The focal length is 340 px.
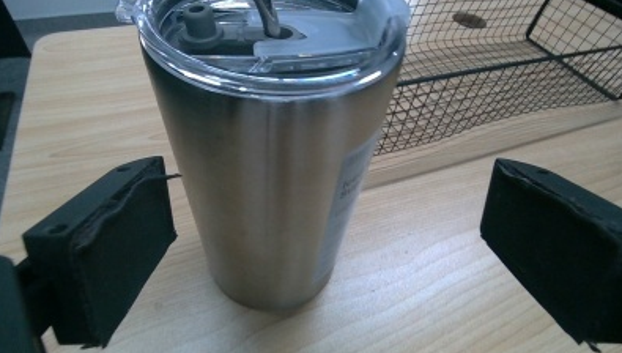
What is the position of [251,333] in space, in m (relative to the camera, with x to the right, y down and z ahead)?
(-0.036, 0.093, 0.202)

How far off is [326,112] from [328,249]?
9.4cm

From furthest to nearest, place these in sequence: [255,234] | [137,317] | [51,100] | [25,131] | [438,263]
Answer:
[51,100] → [25,131] → [438,263] → [137,317] → [255,234]

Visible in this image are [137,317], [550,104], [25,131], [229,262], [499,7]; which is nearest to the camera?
[229,262]

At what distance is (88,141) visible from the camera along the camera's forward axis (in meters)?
0.29

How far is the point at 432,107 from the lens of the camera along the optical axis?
353 millimetres

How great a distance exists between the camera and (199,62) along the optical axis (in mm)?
89

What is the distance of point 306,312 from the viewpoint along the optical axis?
8.34 inches

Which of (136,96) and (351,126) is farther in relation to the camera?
(136,96)

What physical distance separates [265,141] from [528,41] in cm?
50.9

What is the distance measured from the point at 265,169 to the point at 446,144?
0.25 metres

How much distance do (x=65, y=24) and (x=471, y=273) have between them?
6.090ft

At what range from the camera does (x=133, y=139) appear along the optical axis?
0.29m

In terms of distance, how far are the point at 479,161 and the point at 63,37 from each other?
0.46 m

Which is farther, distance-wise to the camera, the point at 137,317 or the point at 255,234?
the point at 137,317

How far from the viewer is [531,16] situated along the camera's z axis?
518 mm

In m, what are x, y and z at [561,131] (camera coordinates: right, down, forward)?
(0.253, -0.045, 0.347)

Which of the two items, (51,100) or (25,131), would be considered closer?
(25,131)

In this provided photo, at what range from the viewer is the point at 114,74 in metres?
0.34

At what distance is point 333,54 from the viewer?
0.11 meters

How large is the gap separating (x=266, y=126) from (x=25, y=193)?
0.25 meters

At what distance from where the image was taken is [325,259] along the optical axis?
0.18 m

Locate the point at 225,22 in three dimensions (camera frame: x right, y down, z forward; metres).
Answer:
(-0.030, -0.054, 0.118)
